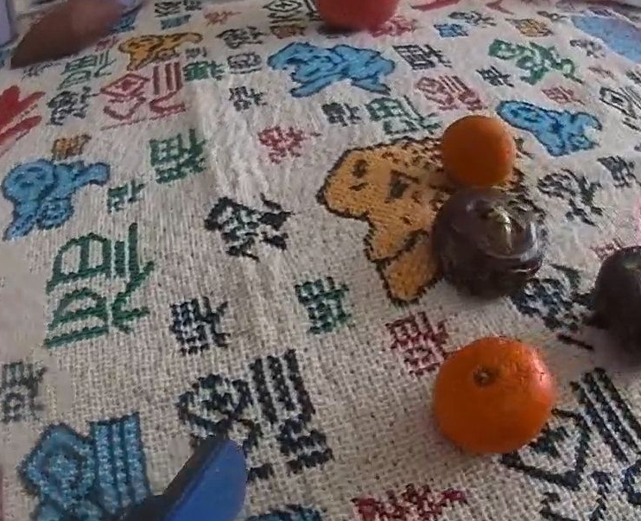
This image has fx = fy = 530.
In terms of distance to the camera, between the spot at pixel (54, 410) and the spot at pixel (301, 66) the larger belongs to the spot at pixel (301, 66).
In this image, the spot at pixel (612, 11) is behind the spot at pixel (277, 41) by roughly 9.9cm.
From the camera's viewpoint, the farther of the spot at pixel (256, 254) and the spot at pixel (141, 53) is the spot at pixel (141, 53).
The spot at pixel (421, 418) has a depth from the camera of 14.9cm.
